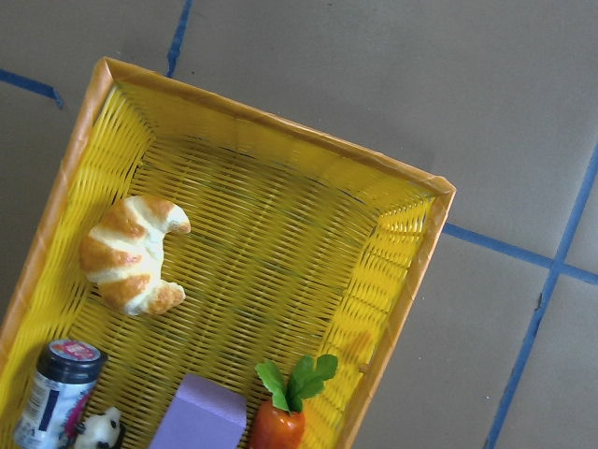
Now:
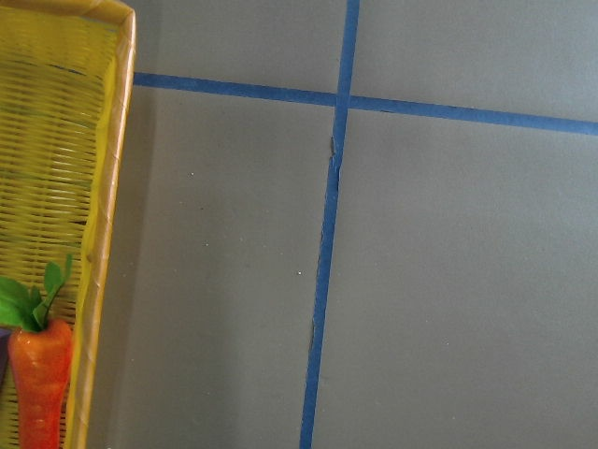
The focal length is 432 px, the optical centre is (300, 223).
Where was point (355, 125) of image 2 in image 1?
[562, 288]
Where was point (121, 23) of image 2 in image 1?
[442, 195]
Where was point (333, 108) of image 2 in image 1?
[547, 270]
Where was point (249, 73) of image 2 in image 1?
[490, 227]
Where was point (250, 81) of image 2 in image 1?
[489, 234]
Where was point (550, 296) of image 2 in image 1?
out of view
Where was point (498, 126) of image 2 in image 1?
out of view
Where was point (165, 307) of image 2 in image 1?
[373, 402]
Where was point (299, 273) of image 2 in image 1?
[486, 397]
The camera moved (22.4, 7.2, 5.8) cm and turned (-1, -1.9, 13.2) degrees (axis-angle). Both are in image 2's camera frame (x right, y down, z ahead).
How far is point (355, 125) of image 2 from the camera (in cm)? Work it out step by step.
Match in image 1: (562, 288)
Lens distortion: small
Corrected for the turn = (562, 288) rotated by (1, 1.9, -13.2) degrees = (589, 217)
Parallax in x = 589 - 355 = 234 px
Pixels from centre = 589 - 300 = 289 px
Depth = (focal length * move right - pixels from centre * move ahead) / parallax = (432 * 22.4 - 289 * 5.8) / 234 = (9676.8 - 1676.2) / 234 = 8000.6 / 234 = 34.2 cm
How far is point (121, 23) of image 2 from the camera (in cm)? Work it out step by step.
Match in image 1: (442, 195)
Lens distortion: small
Corrected for the turn = (442, 195) rotated by (1, 1.9, -13.2) degrees = (447, 153)
Parallax in x = 447 - 121 = 326 px
Pixels from centre = 447 - 300 = 147 px
Depth = (focal length * move right - pixels from centre * move ahead) / parallax = (432 * 22.4 - 147 * 5.8) / 326 = (9676.8 - 852.6) / 326 = 8824.2 / 326 = 27.1 cm
